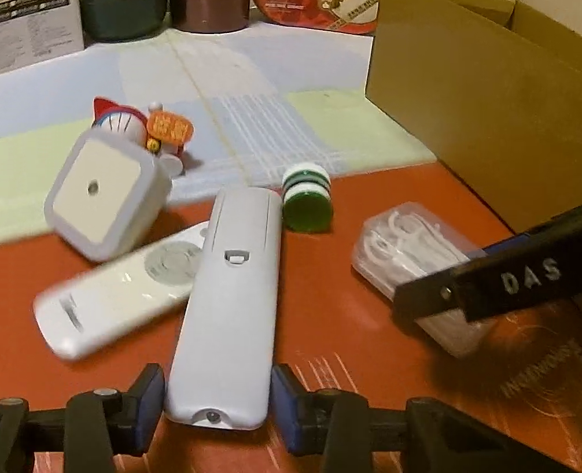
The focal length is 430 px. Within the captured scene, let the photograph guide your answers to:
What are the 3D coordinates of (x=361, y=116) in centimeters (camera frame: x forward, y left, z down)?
(39.0, -6.7, -11.1)

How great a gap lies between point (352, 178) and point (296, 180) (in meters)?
0.07

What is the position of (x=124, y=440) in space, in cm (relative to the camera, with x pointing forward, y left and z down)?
(9.3, 4.0, 5.1)

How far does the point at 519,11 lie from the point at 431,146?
25.3cm

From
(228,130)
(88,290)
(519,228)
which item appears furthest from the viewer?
(228,130)

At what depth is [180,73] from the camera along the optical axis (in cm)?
41.8

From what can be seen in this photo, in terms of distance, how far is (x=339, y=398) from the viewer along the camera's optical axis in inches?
4.02

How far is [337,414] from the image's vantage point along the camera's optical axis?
92 millimetres

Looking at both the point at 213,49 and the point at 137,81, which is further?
the point at 213,49

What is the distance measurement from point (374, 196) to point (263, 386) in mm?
191

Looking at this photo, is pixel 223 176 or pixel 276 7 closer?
pixel 223 176

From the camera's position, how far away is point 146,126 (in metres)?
0.27

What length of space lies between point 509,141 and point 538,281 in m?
0.19

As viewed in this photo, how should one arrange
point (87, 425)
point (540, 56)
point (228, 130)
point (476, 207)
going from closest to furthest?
point (87, 425) → point (540, 56) → point (476, 207) → point (228, 130)

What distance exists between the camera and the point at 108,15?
1.486ft

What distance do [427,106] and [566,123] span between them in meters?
0.14

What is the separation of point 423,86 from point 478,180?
3.62 inches

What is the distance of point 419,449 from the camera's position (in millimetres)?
78

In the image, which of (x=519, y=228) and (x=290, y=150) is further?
(x=290, y=150)

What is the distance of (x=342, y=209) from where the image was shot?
0.29 metres

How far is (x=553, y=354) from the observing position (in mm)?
219

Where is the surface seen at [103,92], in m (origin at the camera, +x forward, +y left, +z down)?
(0.379, 0.178, -0.145)

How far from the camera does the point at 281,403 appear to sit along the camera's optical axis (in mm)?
123
